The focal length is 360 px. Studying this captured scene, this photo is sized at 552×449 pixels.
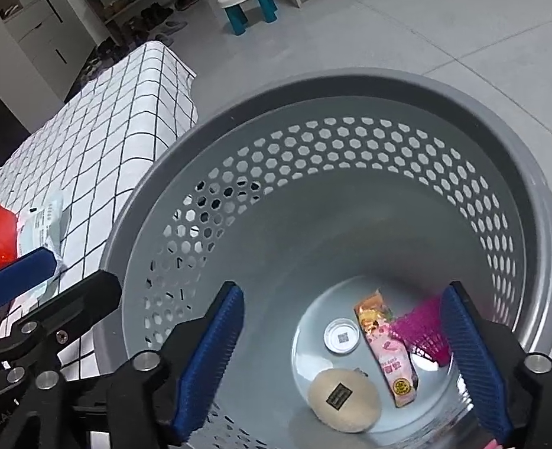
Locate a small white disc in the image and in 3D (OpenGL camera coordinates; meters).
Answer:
[342,335], at (0.071, -0.125, -0.390)

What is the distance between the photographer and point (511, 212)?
15.5 cm

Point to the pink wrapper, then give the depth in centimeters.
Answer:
[391,352], 34.2 centimeters

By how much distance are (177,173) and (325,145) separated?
118 mm

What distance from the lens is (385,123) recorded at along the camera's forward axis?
0.241 metres

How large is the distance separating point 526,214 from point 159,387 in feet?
0.518

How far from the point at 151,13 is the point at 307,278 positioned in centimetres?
284.2

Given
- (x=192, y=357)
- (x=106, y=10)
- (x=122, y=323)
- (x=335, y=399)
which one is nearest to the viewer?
(x=192, y=357)

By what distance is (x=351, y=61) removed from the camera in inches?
41.78

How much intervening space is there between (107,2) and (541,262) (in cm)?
322.8

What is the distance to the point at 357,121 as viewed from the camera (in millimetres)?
254

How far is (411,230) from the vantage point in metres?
0.297

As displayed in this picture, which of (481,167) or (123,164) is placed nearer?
(481,167)

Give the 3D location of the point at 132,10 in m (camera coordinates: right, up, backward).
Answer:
(-1.243, 1.668, -2.416)

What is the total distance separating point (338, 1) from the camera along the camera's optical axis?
1.375 m

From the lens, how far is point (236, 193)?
0.990 feet

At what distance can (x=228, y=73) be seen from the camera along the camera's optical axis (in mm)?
1357

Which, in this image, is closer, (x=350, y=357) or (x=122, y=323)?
(x=122, y=323)

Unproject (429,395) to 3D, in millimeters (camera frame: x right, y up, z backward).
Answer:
(148, -178, -317)

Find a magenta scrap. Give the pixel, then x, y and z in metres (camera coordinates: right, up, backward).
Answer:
(424, 329), at (0.152, -0.113, -0.349)
